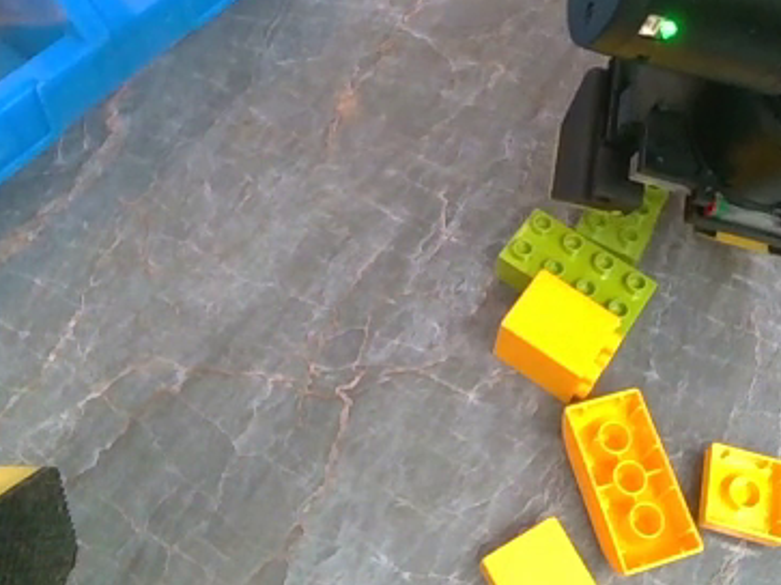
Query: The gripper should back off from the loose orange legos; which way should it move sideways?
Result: left
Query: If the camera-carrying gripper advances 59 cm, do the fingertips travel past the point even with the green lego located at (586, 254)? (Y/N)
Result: Y
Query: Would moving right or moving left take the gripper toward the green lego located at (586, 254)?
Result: right
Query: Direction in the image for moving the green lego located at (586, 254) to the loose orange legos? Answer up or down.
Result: down
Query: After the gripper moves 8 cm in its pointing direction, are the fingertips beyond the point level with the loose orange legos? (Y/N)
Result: N
